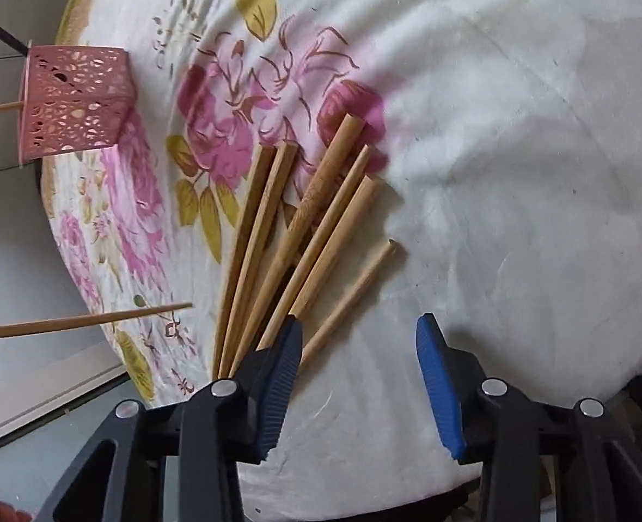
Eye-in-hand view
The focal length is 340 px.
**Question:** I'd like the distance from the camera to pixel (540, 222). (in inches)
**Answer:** Estimated at 3.6 in.

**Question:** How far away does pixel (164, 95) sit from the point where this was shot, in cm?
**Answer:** Maybe 19.6 cm.

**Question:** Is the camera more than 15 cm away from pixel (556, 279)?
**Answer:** No

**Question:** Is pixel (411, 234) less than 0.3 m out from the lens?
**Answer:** Yes

